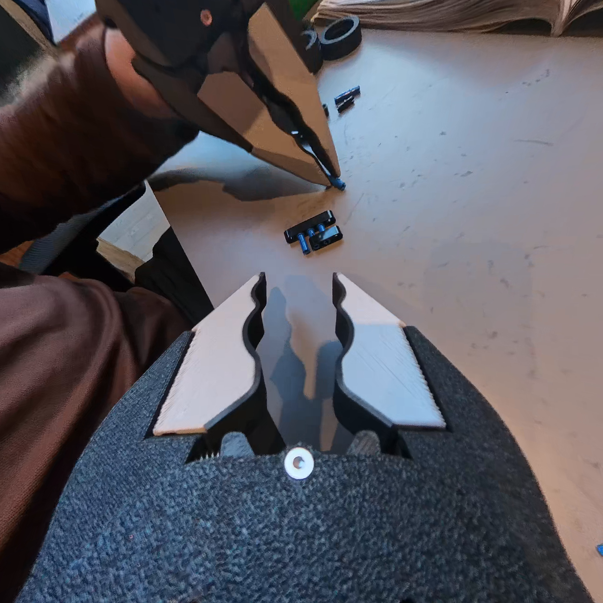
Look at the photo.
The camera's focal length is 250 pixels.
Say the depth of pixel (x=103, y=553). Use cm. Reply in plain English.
Pixel (x=103, y=553) is at a depth of 4.0 centimeters.
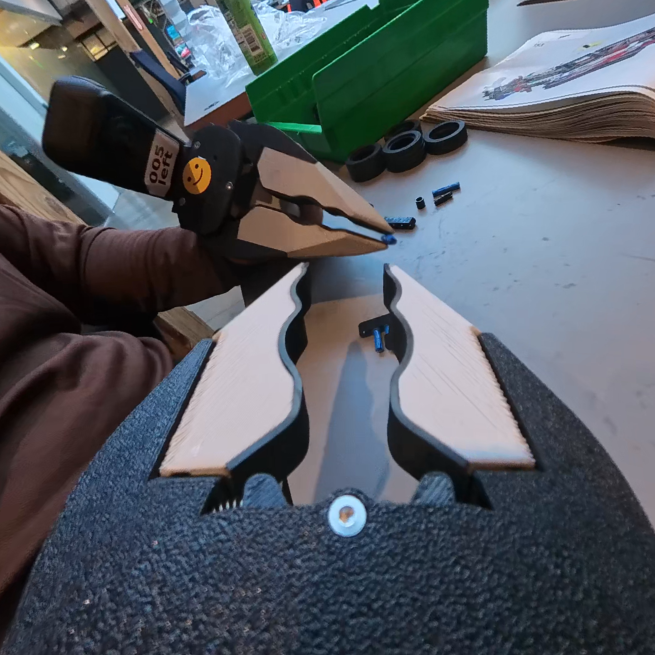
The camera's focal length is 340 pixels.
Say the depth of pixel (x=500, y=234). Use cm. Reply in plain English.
Pixel (x=500, y=234) is at a depth of 22.5 centimeters.
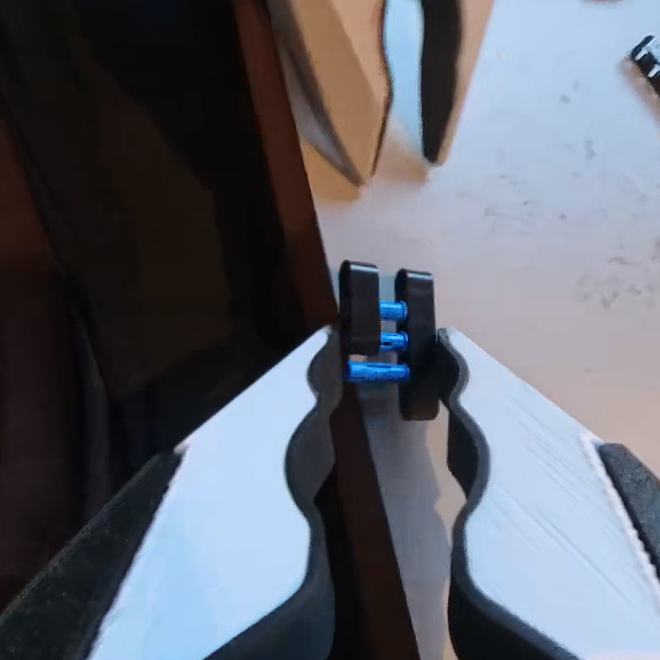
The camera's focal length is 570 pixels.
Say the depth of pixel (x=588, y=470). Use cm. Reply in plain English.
Pixel (x=588, y=470) is at a depth of 8.5 centimeters.
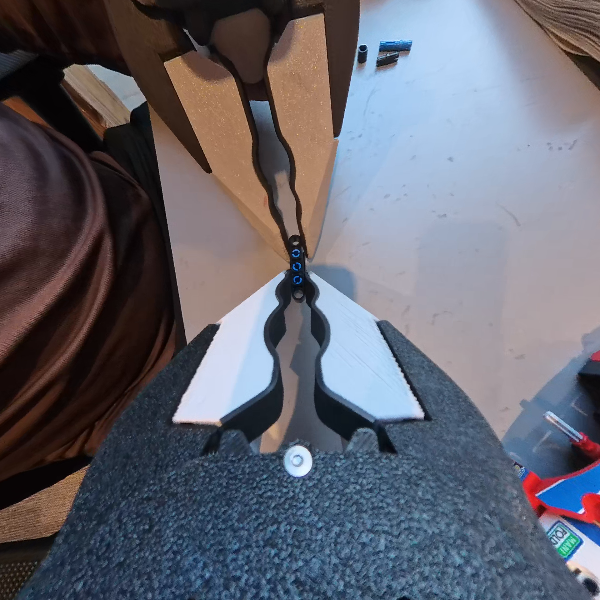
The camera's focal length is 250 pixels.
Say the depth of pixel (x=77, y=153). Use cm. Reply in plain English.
Pixel (x=77, y=153) is at a depth of 24.5 centimeters.
